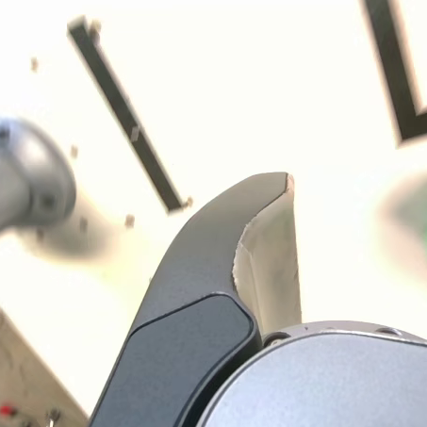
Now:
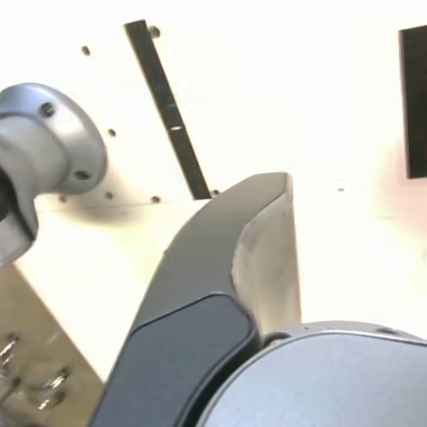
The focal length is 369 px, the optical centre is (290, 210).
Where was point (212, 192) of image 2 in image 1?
[185, 201]
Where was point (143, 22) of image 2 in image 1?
[84, 20]
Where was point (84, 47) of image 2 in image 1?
[33, 59]
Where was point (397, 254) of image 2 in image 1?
[409, 244]
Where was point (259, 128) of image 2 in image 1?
[222, 115]
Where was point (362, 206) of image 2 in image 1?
[355, 190]
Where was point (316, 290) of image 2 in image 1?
[323, 307]
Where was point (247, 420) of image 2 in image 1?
on the gripper
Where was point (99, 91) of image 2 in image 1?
[54, 107]
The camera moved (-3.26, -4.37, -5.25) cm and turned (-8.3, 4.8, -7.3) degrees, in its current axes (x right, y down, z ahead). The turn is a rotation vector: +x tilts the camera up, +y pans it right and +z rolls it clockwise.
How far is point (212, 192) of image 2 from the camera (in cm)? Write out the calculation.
Match in image 1: (185, 201)
Lens distortion: small
Corrected for the turn = (185, 201) rotated by (8.3, -4.8, 7.3) degrees = (154, 130)
Disparity in y = 130 - 192 = -62 px
Pixels from centre = 130 - 210 = -80 px
Depth = (focal length * move down - pixels from centre * move ahead) / disparity = (369 * (-4.37) - (-80) * (-5.25)) / (-62) = (-1612.53 - 420) / (-62) = -2032.53 / (-62) = 32.8 cm
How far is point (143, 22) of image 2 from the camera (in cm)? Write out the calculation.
Match in image 1: (84, 20)
Lens distortion: small
Corrected for the turn = (84, 20) rotated by (8.3, -4.8, 7.3) degrees = (52, -99)
Disparity in y = -99 - 22 = -121 px
Pixels from centre = -99 - 210 = -309 px
Depth = (focal length * move down - pixels from centre * move ahead) / disparity = (369 * (-4.37) - (-309) * (-5.25)) / (-121) = (-1612.53 - 1622.25) / (-121) = -3234.78 / (-121) = 26.7 cm
